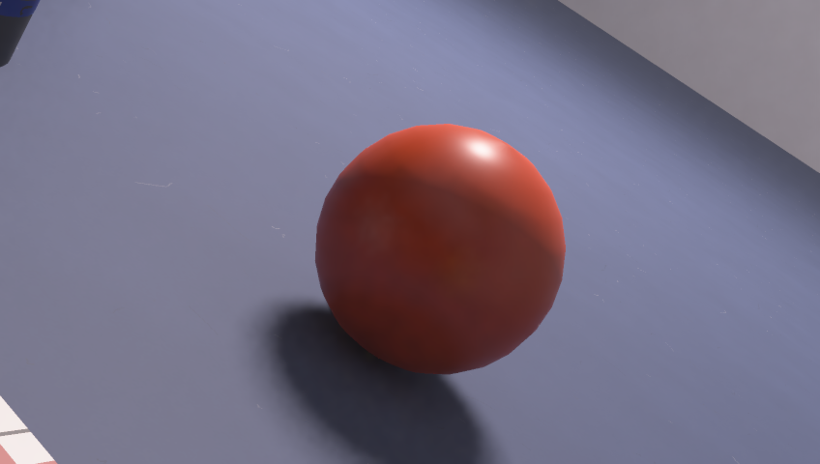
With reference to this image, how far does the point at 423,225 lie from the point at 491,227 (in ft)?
0.046

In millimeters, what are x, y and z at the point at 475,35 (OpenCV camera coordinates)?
(62, -187, 1074)

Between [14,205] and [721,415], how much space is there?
250 mm

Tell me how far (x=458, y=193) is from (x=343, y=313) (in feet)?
0.123

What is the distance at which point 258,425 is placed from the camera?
203mm

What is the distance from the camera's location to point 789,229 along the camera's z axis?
3.664 ft

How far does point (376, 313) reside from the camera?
23.7 centimetres

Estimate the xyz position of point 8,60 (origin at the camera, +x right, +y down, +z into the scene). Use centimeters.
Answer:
(-10.4, -4.5, 29.3)

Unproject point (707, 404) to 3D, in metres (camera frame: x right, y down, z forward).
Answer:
(0.101, 0.058, 0.382)

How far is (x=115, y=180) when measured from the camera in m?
0.266

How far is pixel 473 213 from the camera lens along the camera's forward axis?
0.757ft

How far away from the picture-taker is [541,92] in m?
0.959

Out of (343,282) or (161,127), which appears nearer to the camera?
(343,282)

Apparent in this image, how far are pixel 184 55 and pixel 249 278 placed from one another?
0.167m

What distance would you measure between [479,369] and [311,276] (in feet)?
0.162

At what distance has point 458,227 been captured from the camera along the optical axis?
0.230 m

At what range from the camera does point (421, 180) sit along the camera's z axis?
0.233 meters

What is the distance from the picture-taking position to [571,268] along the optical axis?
44.8 centimetres

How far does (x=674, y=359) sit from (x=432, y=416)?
18.7cm

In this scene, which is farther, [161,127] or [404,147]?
[161,127]
